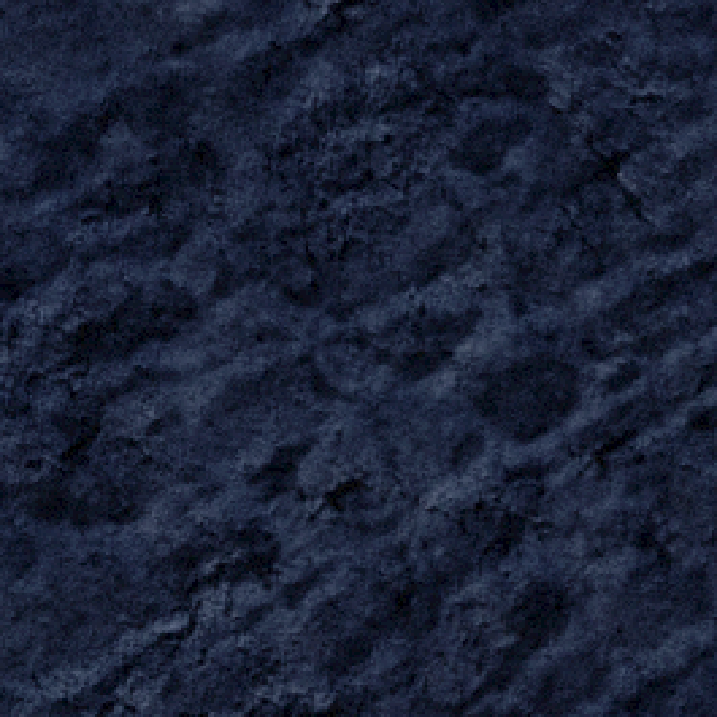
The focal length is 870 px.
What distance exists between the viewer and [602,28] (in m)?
2.05

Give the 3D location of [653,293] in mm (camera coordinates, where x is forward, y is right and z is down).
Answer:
(2017, 681, -148)

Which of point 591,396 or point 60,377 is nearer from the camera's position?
point 60,377

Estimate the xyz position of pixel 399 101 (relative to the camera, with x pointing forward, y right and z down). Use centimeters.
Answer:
(194, 9, -57)

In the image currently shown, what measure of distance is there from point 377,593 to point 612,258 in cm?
93

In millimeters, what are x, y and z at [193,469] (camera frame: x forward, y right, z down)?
(1783, -343, 231)

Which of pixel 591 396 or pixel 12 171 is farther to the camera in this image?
pixel 591 396

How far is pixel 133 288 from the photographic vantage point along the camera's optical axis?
70.5 inches

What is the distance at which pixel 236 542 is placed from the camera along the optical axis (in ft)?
5.86

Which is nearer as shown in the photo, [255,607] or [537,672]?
[255,607]

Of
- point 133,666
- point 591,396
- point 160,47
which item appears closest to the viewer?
point 133,666

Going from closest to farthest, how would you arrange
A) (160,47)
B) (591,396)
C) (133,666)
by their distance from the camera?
(133,666) → (160,47) → (591,396)

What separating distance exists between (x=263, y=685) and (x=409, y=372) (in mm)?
727

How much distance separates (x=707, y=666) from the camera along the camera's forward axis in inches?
78.0

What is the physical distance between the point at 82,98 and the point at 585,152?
112 centimetres

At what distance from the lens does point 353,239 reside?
189cm

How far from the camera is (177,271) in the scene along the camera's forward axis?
1811 mm

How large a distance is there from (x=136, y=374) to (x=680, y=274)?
1.26 meters

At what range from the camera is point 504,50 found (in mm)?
1996

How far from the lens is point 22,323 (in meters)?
1.74

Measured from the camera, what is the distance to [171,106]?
1.84 metres

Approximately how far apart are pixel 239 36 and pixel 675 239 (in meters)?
1.09

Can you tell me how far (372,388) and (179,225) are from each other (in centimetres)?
53
